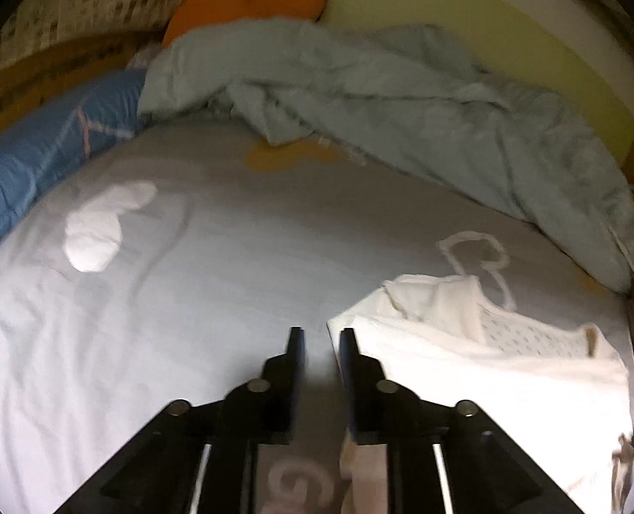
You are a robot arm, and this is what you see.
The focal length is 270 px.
Q1. Find the real distance, not the image one, between the surface at (492, 147) and the surface at (530, 383). Answer in inches. Round it.
A1. 14 inches

Q2. Could you check which is nearer to the camera, the surface at (390, 128) or the surface at (460, 71)?
A2. The surface at (390, 128)

Q3. How far back from the lens is the surface at (530, 383), in inches? Round it.
A3. 6 inches

Q4. Distance of the surface at (358, 58) from the lens, in inches? Round it.
A4. 15 inches

Q5. Estimate how far from the lens the surface at (383, 293) is. Answer in inches. Round it.
A5. 8 inches

Q6. Length of the straight line joining the surface at (300, 296) and the surface at (460, 71), in inches? Round it.
A6. 28 inches

